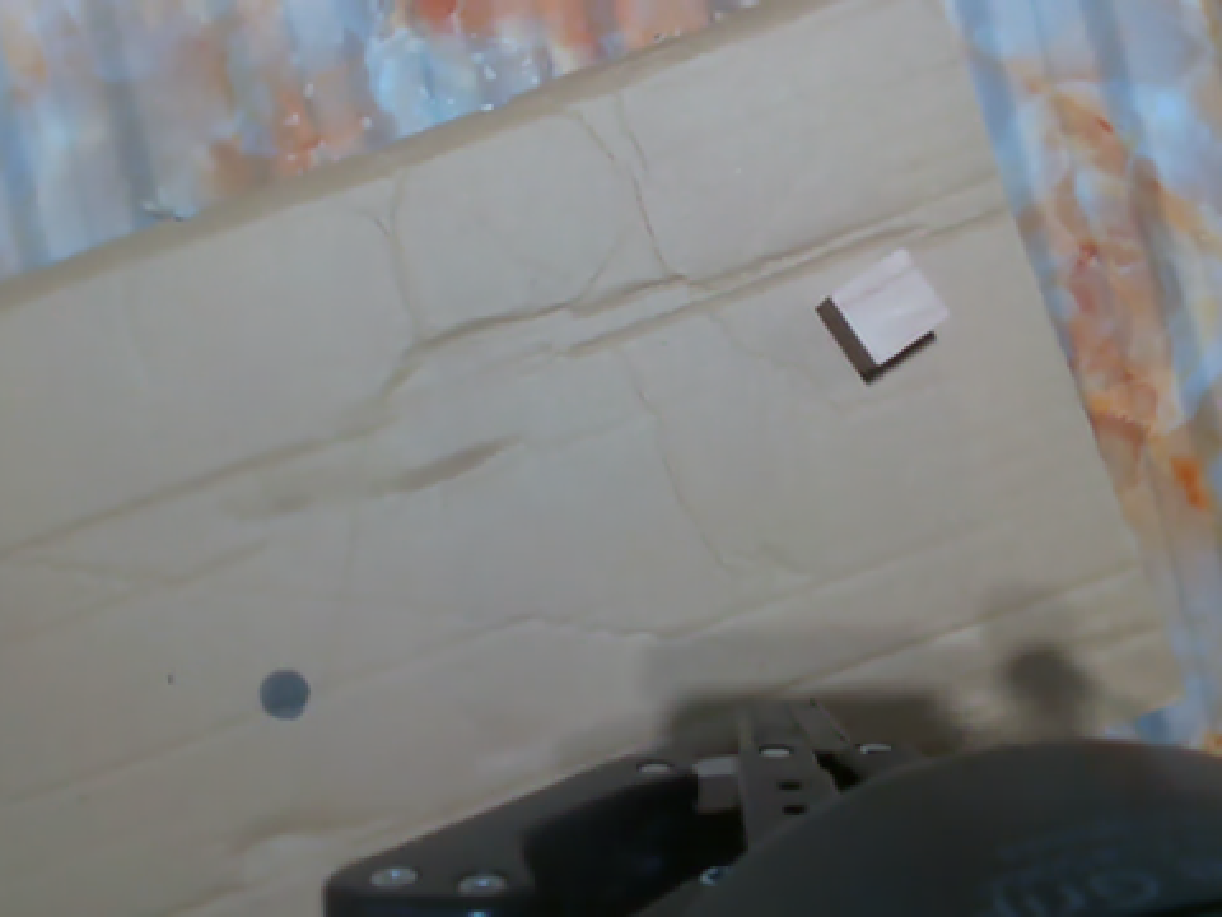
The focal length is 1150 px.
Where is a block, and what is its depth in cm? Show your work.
Location: (884, 312)
Edge pixels: (859, 277), (910, 350)
Span in pixels = √((910 - 859)² + (350 - 277)²) = 89 px
Actual span ≈ 3.0 cm
Distance from the camera = focal length · actual span / span in pixels = 1150 · 3.0 / 89 = 38.8 cm
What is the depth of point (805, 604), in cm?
42.0
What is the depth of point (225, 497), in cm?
42.5
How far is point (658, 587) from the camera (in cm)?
42.2
